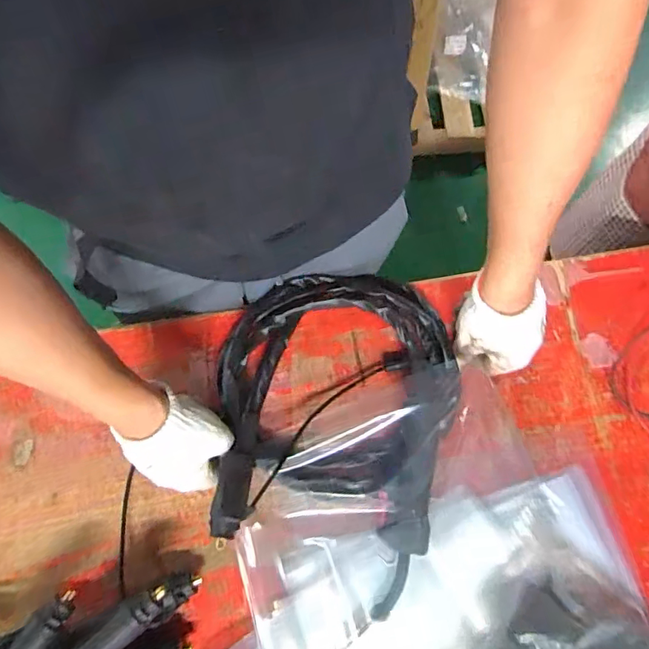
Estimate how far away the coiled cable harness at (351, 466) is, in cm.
52.5
